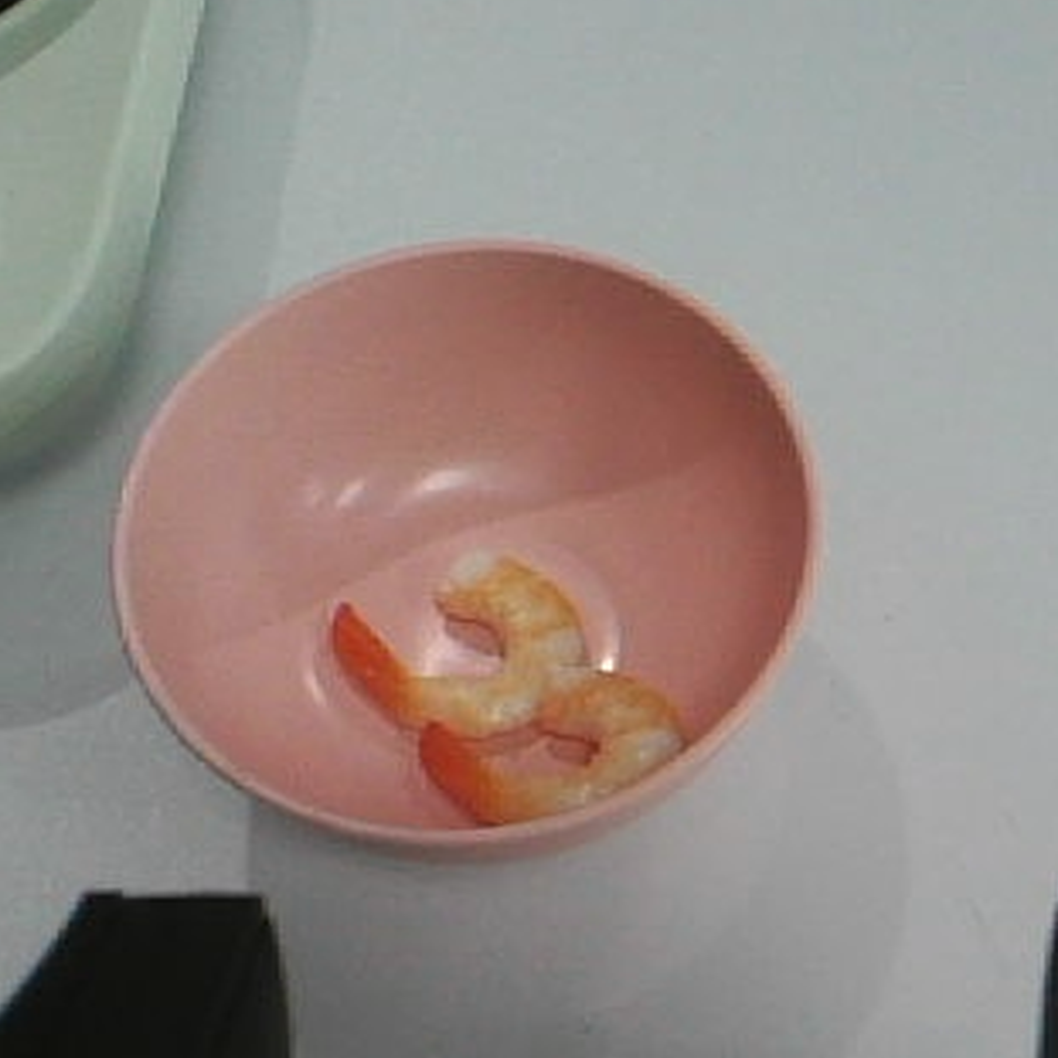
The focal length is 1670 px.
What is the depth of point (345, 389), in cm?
35.8
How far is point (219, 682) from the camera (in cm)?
32.9
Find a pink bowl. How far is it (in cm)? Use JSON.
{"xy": [423, 409], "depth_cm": 36.8}
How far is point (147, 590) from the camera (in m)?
0.32
